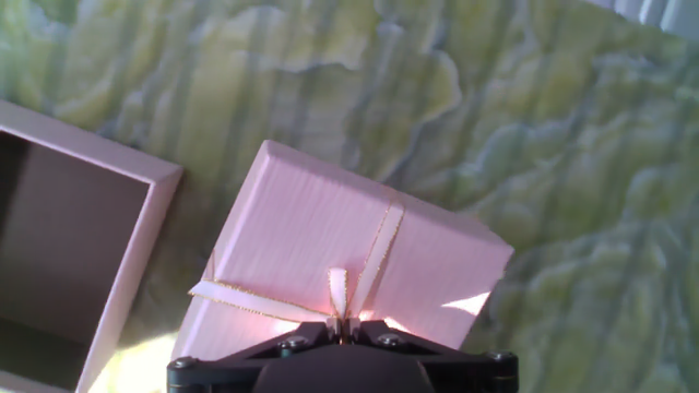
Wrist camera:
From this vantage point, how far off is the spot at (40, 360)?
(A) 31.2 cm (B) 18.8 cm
(A) 31.2 cm

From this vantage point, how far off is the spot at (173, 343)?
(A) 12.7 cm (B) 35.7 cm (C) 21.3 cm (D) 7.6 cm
(B) 35.7 cm

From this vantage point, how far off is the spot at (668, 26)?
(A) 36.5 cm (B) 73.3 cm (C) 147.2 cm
(A) 36.5 cm

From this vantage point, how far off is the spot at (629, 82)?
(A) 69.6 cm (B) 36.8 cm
(B) 36.8 cm

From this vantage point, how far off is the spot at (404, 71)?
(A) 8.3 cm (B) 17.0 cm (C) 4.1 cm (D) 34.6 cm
(D) 34.6 cm

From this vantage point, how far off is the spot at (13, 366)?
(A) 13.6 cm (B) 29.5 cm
(B) 29.5 cm

